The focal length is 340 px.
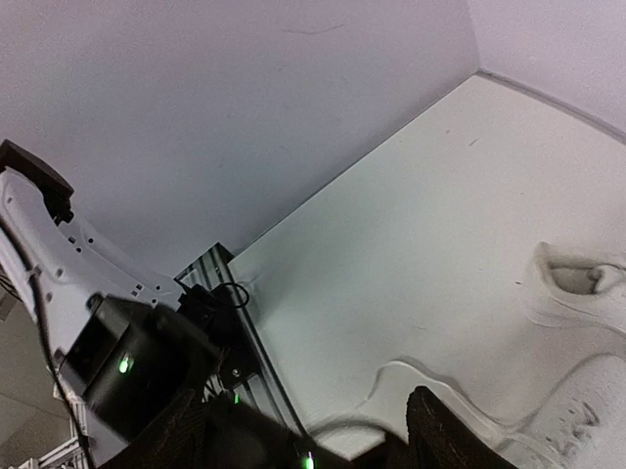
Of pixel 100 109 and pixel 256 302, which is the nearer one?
pixel 100 109

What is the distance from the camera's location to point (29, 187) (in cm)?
21.6

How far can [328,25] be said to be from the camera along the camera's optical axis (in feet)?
1.69

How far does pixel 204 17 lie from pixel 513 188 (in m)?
0.55

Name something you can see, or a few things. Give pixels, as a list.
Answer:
- loose lace (441, 381)
- shoe (577, 420)

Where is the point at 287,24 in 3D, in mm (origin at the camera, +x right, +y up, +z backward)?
(-31, 351, -486)

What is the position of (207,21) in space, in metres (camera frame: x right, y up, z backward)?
(-0.151, 0.330, -0.432)

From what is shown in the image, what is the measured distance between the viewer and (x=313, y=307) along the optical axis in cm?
52.5

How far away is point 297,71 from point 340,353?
467 mm

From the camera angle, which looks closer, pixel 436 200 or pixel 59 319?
pixel 59 319

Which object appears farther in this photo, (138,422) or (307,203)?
(307,203)

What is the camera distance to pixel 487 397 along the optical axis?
33.1 centimetres

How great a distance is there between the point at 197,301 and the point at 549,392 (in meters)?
0.48

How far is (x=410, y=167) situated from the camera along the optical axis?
59.6cm

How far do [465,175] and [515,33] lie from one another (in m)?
0.36

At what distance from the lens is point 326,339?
481 millimetres

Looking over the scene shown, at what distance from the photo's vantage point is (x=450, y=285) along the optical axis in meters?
0.44

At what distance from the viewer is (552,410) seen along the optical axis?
0.920 ft
